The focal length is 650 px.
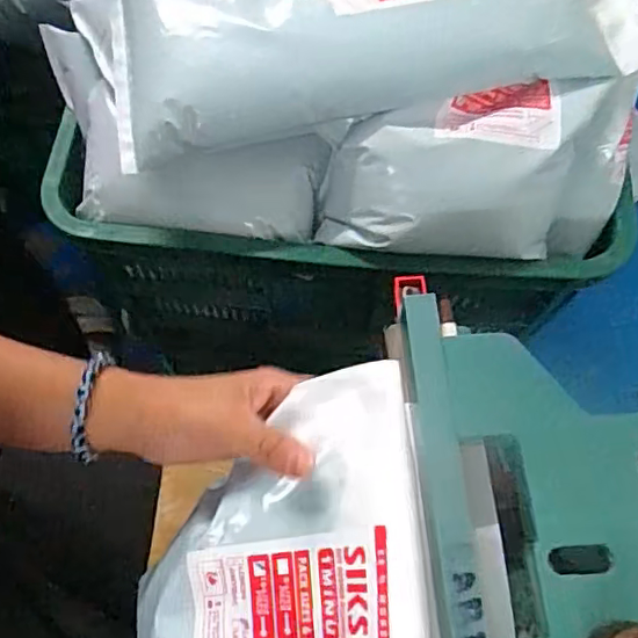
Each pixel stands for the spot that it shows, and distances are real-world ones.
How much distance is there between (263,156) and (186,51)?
0.346 feet

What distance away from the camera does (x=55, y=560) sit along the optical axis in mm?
437

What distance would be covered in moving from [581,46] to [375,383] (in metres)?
0.352

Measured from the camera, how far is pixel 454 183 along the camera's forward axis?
507 millimetres

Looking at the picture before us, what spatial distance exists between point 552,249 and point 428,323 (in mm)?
254

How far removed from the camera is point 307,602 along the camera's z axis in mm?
325

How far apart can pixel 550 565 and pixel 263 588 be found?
13.9cm

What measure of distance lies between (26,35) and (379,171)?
0.485 metres

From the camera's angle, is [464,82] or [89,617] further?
[464,82]

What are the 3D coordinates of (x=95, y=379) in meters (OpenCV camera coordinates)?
(-0.124, 0.033, 0.353)

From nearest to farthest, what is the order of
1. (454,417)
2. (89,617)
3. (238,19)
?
(454,417)
(89,617)
(238,19)

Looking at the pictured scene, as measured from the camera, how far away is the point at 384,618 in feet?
0.936

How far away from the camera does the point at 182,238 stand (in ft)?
1.784

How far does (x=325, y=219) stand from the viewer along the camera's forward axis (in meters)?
0.560

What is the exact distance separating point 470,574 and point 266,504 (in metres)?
0.105

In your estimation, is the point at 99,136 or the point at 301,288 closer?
the point at 99,136

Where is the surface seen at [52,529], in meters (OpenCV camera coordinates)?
(-0.185, 0.145, 0.444)

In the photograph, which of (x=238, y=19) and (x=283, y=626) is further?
(x=238, y=19)

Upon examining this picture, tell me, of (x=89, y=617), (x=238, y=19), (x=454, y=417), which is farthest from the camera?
(x=238, y=19)

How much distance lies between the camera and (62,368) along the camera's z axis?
349 mm

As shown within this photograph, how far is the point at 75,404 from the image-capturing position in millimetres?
342

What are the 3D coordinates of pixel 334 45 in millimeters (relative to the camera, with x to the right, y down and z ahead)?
(11, -211, 495)

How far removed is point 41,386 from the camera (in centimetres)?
34.0
